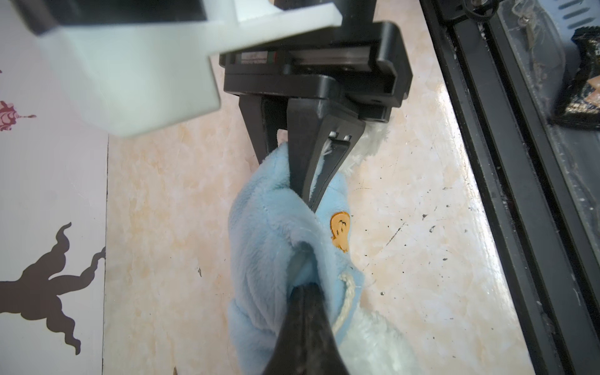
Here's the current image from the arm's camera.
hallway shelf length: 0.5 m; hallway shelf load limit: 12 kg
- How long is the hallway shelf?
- 0.5 m
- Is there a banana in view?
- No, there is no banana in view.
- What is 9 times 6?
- Nine times six is 54.
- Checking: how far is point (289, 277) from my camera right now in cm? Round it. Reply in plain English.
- It's about 8 centimetres away.
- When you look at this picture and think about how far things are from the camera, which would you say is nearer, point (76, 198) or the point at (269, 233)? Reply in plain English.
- The point at (269, 233) is in front.
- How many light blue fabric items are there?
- There is one light blue fabric item.
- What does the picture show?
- Black robot grippers are at a soft light blue fabric item on a pale, marbled surface.
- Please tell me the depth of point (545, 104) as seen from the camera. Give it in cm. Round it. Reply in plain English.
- 20 centimetres.
